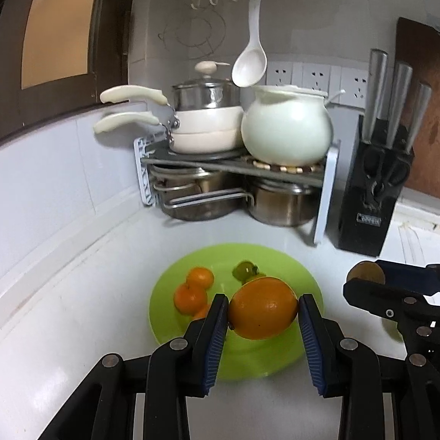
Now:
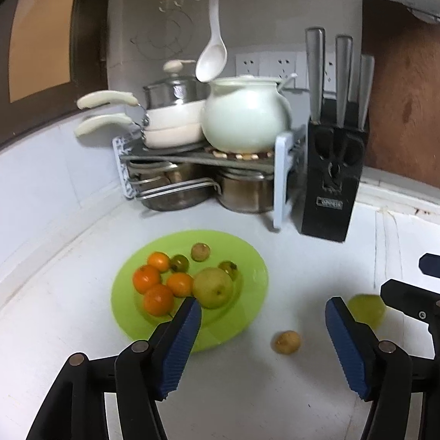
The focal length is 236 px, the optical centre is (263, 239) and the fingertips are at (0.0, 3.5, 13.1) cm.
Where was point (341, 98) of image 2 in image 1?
[393, 120]
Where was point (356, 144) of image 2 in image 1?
[404, 166]
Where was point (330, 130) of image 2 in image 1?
[381, 150]
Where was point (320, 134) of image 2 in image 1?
[370, 154]
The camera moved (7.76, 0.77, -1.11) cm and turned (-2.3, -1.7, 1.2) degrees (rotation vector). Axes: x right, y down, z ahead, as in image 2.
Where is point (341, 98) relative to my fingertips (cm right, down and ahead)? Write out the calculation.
Same point in image 1: (393, 120)
Lens distortion: too large to triangulate
Estimated depth ~ 24.8 cm
Right of the camera ~ 9.9 cm
Down from the camera ~ -18.0 cm
Offset = (right, down, depth) - fingertips = (9.9, -18.0, 24.8) - (0.0, 3.5, 13.1) = (9.9, -21.5, 11.7) cm
Would the fingertips close on that exact spot? no
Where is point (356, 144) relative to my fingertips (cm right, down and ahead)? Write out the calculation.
Same point in image 1: (404, 166)
Lens distortion: too large to triangulate
Estimated depth ~ 27.7 cm
Right of the camera ~ 12.3 cm
Down from the camera ~ -12.6 cm
Offset = (right, down, depth) - fingertips = (12.3, -12.6, 27.7) - (0.0, 3.5, 13.1) = (12.3, -16.1, 14.6) cm
Would the fingertips close on that exact spot? no
